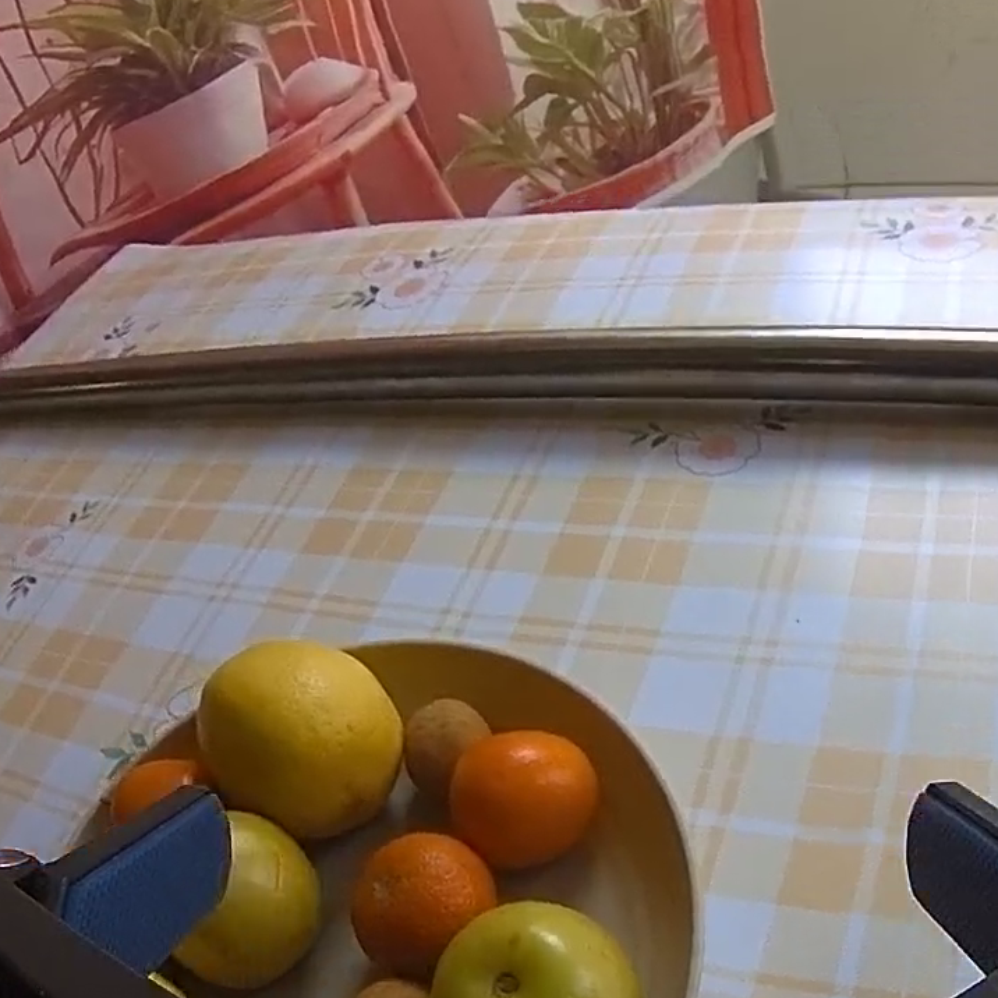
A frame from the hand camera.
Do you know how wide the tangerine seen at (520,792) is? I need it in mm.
39 mm
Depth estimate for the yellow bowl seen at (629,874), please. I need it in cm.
25 cm
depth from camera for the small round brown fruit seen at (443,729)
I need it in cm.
28 cm
